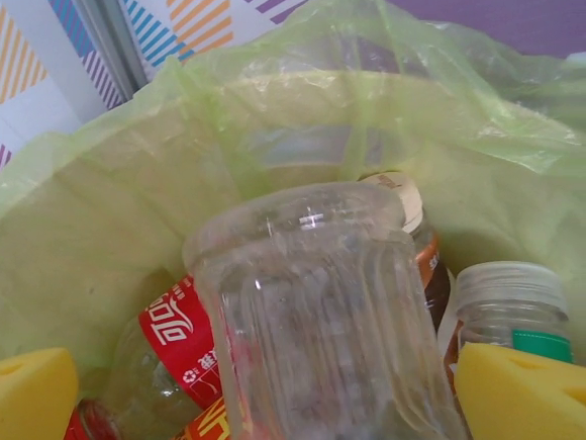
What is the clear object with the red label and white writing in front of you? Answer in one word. Bottle
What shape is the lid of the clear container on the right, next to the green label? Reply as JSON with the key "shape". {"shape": "round"}
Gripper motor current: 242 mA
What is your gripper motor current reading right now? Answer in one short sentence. My gripper motor current is 242 mA.
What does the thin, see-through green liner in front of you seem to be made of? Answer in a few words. Thin plastic film
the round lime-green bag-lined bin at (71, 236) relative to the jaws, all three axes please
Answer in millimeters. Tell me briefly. 72mm left, 0mm up and 63mm forward, relative to the hand.
